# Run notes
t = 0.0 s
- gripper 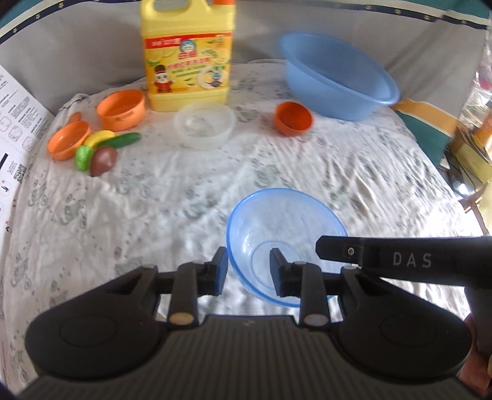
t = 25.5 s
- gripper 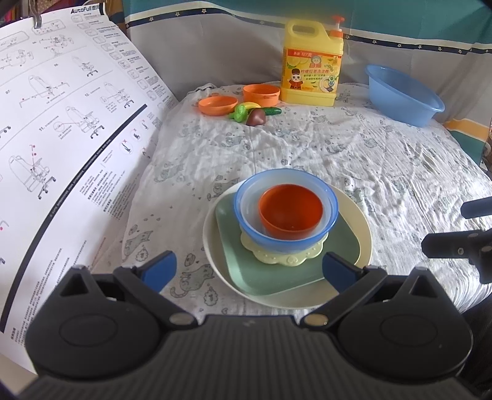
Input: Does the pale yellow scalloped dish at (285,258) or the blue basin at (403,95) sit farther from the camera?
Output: blue basin
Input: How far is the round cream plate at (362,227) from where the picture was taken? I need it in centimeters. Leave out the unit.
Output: 24
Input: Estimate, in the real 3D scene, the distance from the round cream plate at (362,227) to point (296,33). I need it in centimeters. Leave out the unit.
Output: 47
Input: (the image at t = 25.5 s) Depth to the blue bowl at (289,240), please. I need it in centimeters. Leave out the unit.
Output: 21
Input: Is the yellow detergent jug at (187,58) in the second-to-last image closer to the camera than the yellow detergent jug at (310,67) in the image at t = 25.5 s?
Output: yes
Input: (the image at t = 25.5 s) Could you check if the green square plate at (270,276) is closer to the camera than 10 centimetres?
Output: no
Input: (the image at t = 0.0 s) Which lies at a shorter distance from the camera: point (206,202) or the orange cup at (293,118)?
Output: point (206,202)
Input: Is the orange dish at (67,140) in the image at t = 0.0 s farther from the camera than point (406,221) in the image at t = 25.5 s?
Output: yes
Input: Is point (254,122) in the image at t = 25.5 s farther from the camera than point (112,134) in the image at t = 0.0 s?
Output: yes
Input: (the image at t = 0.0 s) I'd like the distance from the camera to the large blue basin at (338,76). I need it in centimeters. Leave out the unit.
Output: 51
